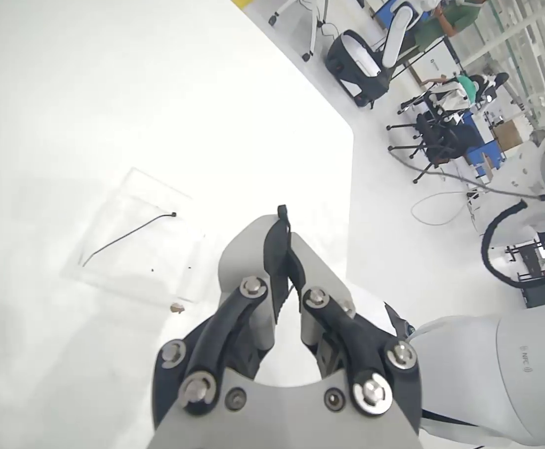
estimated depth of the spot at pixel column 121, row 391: 17.7 centimetres
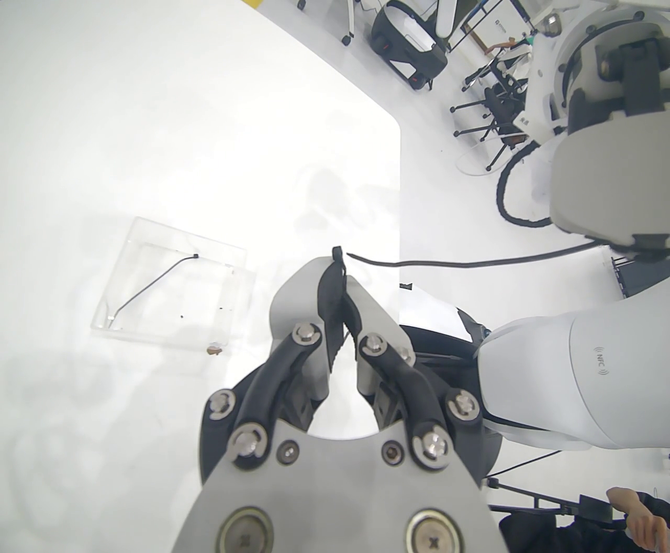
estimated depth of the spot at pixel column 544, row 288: 232.0 centimetres
